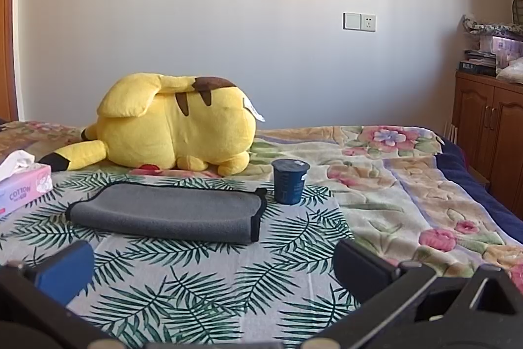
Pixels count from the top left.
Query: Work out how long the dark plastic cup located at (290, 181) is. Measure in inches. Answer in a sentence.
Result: The span of the dark plastic cup located at (290, 181) along its longest direction is 3.2 in.
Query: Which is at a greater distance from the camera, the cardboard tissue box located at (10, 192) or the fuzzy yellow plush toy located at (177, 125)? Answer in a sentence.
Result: Comparing the fuzzy yellow plush toy located at (177, 125) and the cardboard tissue box located at (10, 192), the more distant object is the fuzzy yellow plush toy.
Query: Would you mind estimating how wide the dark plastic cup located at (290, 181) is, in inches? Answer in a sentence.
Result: The breadth of the dark plastic cup located at (290, 181) is about 2.1 in.
